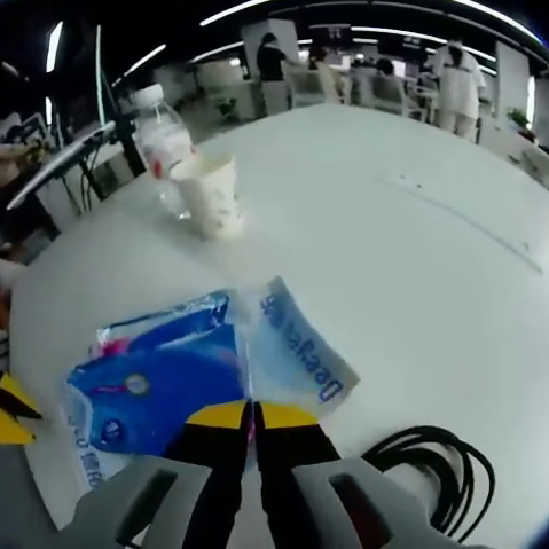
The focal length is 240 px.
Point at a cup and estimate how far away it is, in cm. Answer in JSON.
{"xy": [205, 181], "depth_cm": 19.8}
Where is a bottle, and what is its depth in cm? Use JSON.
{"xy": [162, 135], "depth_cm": 21.5}
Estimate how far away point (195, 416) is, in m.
0.09
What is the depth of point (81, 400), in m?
0.14
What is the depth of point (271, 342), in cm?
16.0
